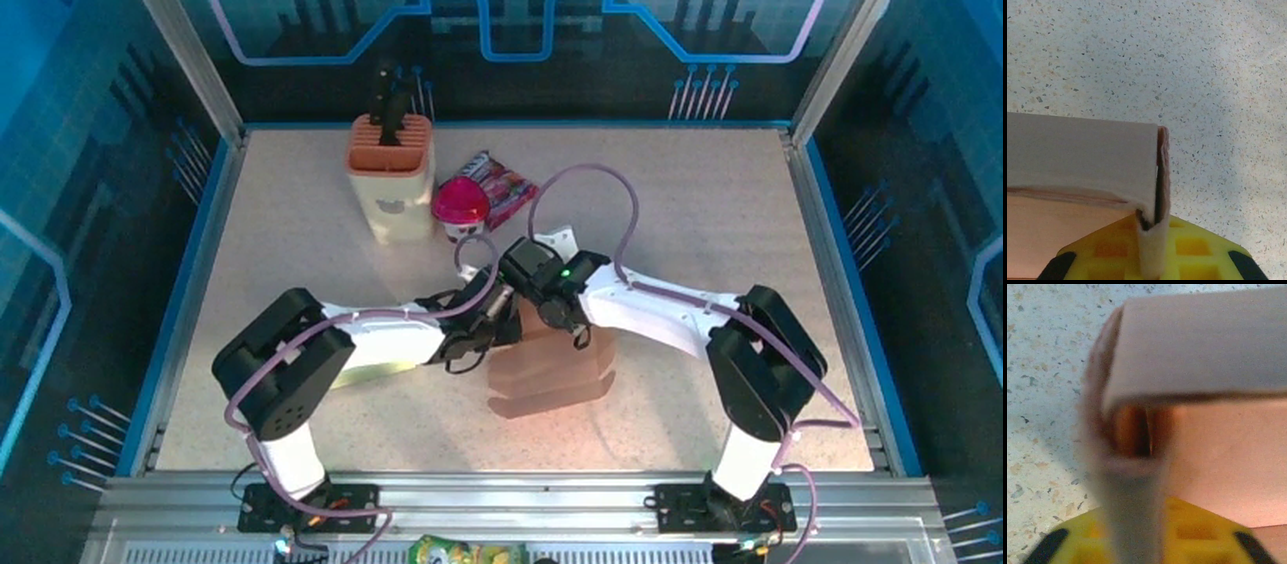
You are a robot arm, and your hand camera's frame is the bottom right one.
Query: What's the camera depth reading for the surface at <1046, 364>? Reply in plain English.
Result: Close to 0.091 meters.
Query: Guess how far the surface at <1033, 294> is from the lens. Reply in plain English.
Result: Depth: 0.091 meters.
Query: Looking at this photo, what's the depth of the surface at <1174, 526>? Reply in plain English.
Result: Maybe 0.067 meters.
Query: For this photo, is the surface at <1026, 471> or the surface at <1071, 534> closer to the camera? Reply in plain English.
Result: The surface at <1071, 534>.
Query: From this vantage point, how far off is the surface at <1030, 346>? Reply in plain English.
Result: The surface at <1030, 346> sits about 0.089 meters away.
Query: What's the camera depth reading for the surface at <1055, 378>? Reply in plain English.
Result: About 0.093 meters from the camera.
